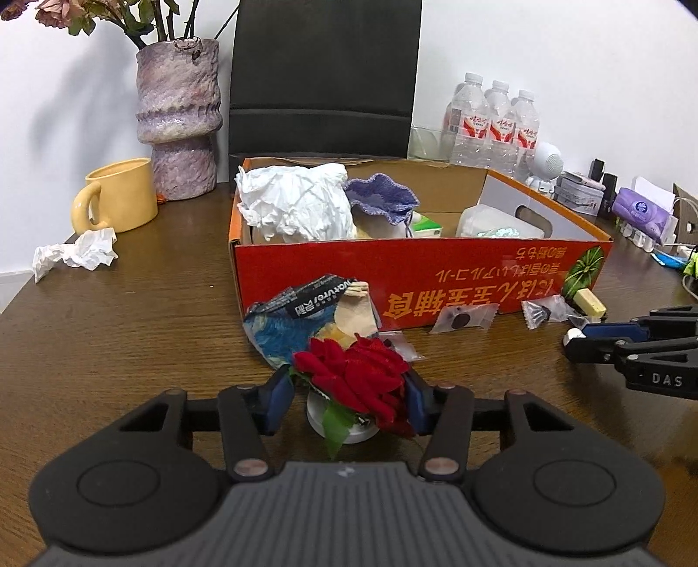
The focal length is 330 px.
**Question:** For this image, determine the depth of the worktop at 131,305. Report lengths in centimetres. Number only.
**Answer:** 22.1

**Question:** Please tell me the depth of point 565,282 as seen from the camera. Report lengths in centimetres. Number only.
**Answer:** 24.3

**Question:** How far is the blue packet at 306,323 from point 446,474 in centimetres? Number only.
**Answer:** 11.5

**Question:** how about the blue packet at 306,323, is it farther than 30 centimetres from the camera
(yes/no)
**Answer:** no

**Question:** Between point 124,137 and the red rose at 354,377, what's closest to the camera?
**Answer:** red rose at 354,377

